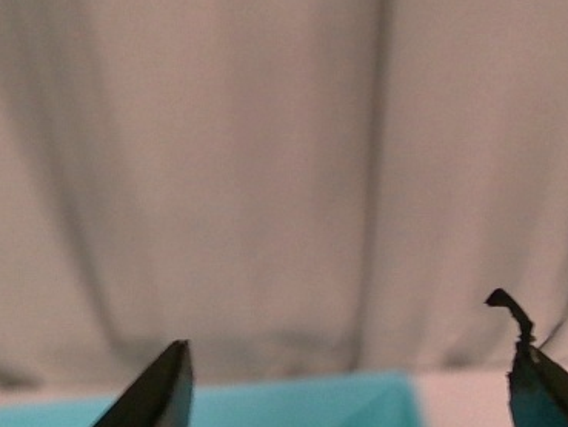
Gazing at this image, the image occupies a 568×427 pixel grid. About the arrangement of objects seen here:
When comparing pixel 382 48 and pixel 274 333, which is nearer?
pixel 382 48

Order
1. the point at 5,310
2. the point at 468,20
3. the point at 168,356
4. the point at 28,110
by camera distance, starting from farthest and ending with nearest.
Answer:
the point at 5,310, the point at 28,110, the point at 468,20, the point at 168,356

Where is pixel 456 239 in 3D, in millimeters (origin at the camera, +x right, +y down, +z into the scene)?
(92, 14, 328)

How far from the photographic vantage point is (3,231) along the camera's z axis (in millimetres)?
317

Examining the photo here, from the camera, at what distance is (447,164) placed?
29.4 centimetres

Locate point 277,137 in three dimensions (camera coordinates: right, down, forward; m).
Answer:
(-0.003, -0.035, 0.286)

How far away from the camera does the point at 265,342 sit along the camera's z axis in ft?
1.26

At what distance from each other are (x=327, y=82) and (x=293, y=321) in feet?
0.53

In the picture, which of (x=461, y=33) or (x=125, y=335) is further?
(x=125, y=335)

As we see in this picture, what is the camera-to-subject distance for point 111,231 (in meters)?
0.32

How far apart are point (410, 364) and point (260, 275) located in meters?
0.13

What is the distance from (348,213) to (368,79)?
77 mm

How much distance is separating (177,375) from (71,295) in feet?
0.92

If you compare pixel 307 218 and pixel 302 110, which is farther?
pixel 307 218

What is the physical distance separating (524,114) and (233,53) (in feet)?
0.44

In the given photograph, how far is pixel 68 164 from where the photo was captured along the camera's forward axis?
0.29 m

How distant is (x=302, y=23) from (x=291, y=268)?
14.1 centimetres

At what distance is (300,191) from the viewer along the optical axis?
1.011ft

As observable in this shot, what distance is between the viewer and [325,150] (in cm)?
29.4

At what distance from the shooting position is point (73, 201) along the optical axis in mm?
307

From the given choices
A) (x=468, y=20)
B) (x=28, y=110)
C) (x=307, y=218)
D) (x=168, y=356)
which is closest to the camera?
(x=168, y=356)

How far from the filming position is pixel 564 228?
33.0 cm

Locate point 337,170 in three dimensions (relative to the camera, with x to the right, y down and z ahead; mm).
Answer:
(26, -21, 303)
